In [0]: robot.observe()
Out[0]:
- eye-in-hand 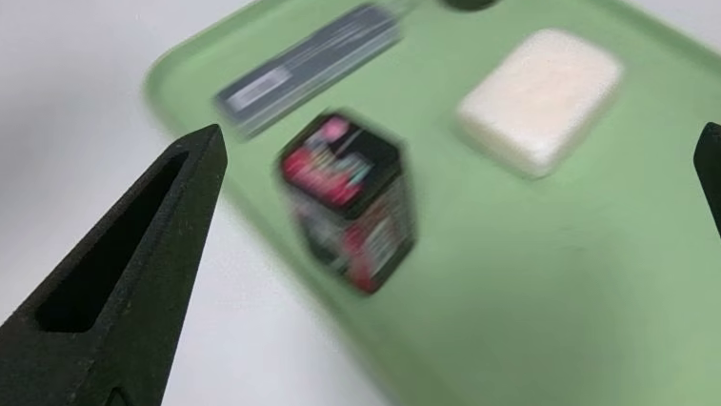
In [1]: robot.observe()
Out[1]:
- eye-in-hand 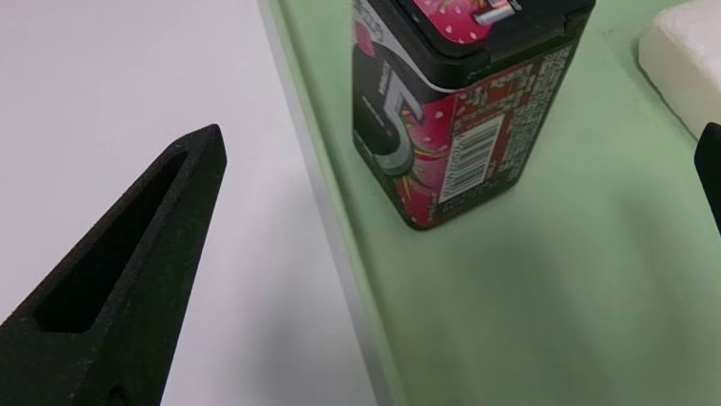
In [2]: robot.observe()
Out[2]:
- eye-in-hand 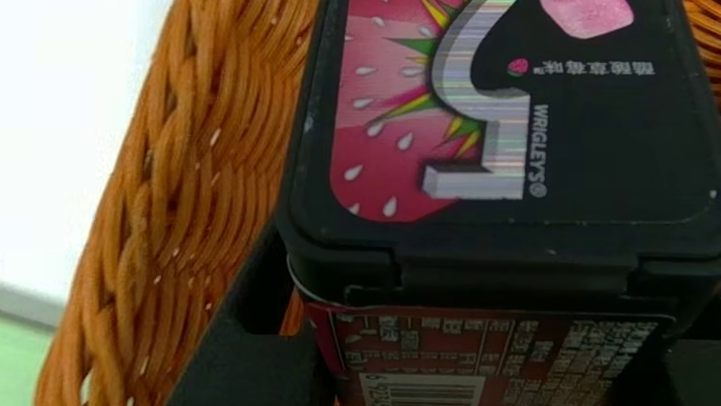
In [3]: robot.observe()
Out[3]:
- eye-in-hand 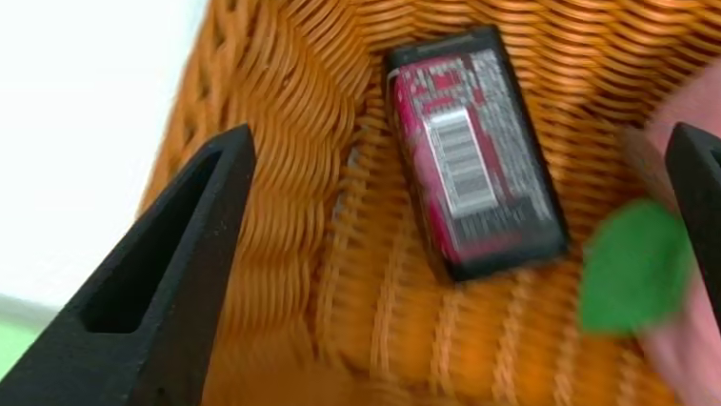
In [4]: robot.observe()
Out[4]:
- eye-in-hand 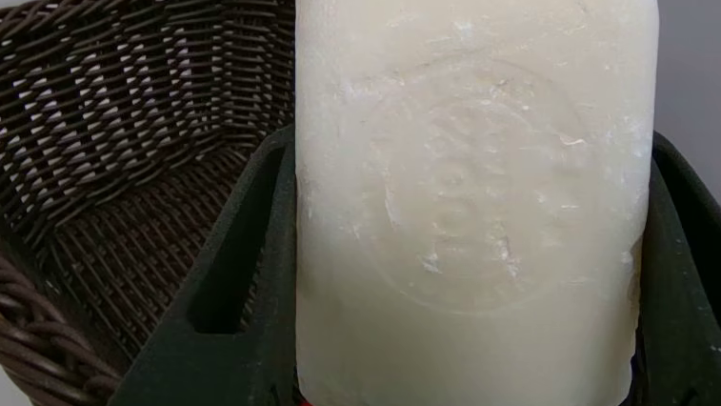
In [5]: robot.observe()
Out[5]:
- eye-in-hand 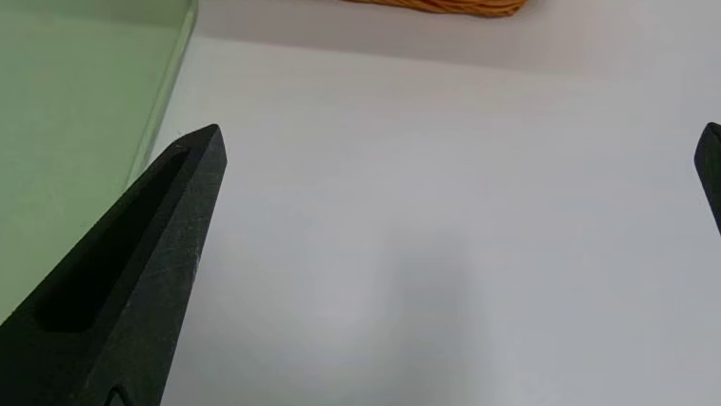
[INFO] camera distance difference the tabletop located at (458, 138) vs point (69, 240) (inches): 2.0
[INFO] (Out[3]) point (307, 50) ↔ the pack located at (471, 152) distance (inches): 2.7
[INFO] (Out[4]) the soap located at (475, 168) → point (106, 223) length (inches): 11.1
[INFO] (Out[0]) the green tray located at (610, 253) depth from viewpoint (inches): 11.9
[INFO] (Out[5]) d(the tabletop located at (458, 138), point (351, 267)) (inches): 3.6
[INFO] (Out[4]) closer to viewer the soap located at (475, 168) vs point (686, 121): soap located at (475, 168)
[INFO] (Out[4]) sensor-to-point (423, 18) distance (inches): 4.0
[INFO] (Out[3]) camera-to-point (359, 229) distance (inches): 9.8
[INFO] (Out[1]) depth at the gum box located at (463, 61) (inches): 4.8
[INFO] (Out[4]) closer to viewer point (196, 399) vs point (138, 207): point (196, 399)
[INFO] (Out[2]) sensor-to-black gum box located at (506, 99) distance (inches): 3.0
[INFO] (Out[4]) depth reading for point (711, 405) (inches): 3.1
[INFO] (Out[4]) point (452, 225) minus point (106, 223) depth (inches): -9.2
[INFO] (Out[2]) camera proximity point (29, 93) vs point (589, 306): point (589, 306)
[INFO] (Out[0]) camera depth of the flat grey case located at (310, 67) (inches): 15.0
